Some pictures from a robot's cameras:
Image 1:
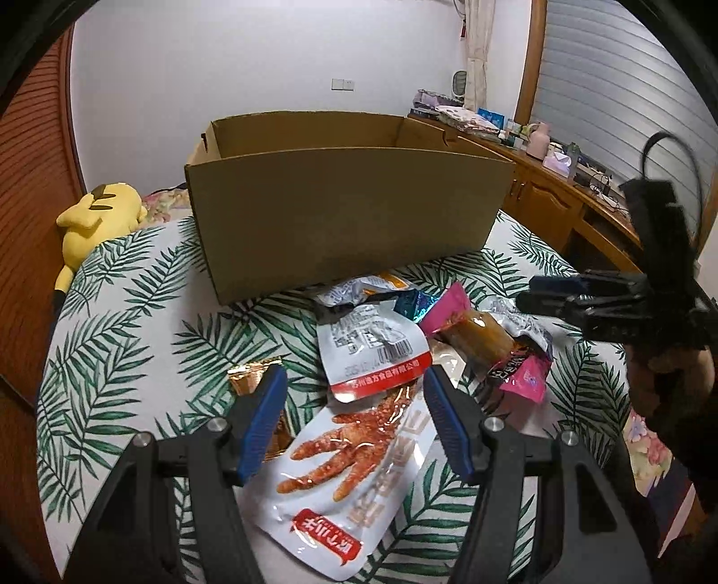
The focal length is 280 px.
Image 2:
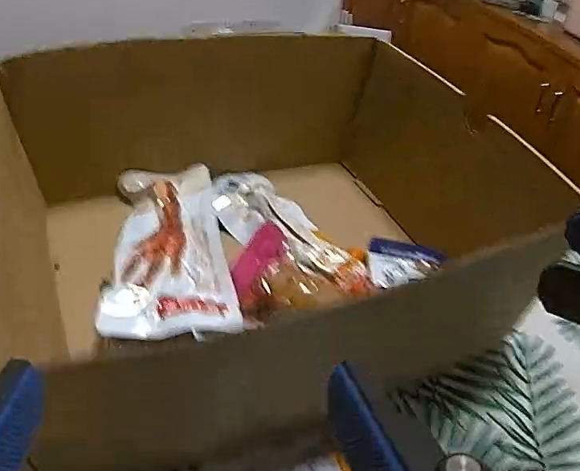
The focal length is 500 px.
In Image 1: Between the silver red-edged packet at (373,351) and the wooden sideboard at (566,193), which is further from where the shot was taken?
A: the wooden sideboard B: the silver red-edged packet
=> A
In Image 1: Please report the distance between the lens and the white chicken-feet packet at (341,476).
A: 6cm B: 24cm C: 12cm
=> C
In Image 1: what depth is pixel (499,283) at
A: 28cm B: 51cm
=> A
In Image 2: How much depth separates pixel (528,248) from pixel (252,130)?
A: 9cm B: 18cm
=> B
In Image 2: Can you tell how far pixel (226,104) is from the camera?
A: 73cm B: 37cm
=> B
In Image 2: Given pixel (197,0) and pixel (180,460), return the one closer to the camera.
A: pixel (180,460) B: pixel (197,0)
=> A
